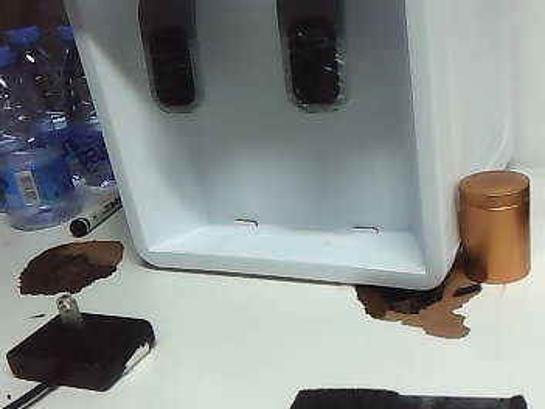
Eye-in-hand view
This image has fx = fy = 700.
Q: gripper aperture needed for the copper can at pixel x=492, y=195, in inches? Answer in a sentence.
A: A gripper closing on the copper can at pixel x=492, y=195 needs an opening of about 1.7 in.
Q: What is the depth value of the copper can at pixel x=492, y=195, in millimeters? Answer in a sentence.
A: From the lens, the copper can at pixel x=492, y=195 is about 449 mm away.
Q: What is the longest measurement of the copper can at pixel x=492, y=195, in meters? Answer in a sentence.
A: Taking its longest dimension, the copper can at pixel x=492, y=195 measures about 0.074 m.
